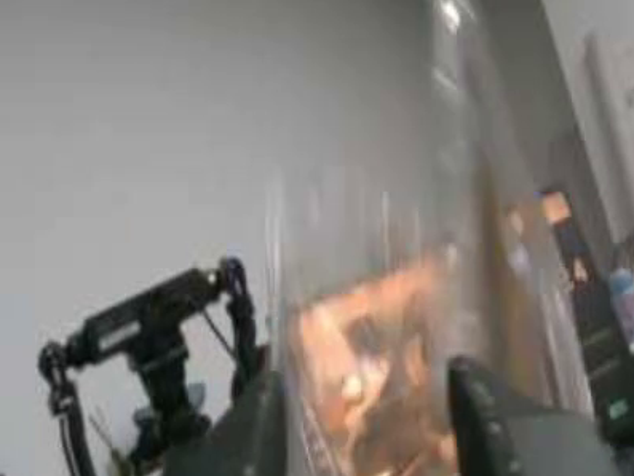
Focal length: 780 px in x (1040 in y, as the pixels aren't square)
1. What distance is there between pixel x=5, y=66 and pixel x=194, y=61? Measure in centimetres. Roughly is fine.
approx. 91 centimetres
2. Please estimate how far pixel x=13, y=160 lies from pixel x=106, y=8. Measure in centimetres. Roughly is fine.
approx. 75 centimetres
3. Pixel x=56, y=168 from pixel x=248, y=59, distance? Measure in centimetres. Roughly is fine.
approx. 122 centimetres
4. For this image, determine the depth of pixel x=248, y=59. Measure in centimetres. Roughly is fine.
approx. 374 centimetres
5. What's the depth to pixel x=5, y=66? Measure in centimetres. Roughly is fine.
approx. 274 centimetres
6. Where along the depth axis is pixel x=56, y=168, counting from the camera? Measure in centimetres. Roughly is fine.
approx. 277 centimetres
